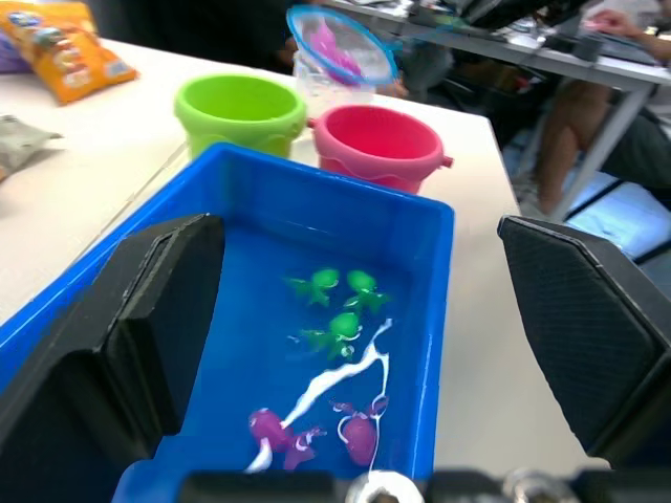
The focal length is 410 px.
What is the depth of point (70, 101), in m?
0.515
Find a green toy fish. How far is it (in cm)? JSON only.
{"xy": [325, 280], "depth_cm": 31.6}
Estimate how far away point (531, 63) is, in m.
1.053
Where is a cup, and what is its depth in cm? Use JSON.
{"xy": [245, 110], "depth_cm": 42.5}
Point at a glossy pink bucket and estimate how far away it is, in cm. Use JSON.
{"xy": [381, 146], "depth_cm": 41.8}
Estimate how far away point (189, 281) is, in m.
0.073
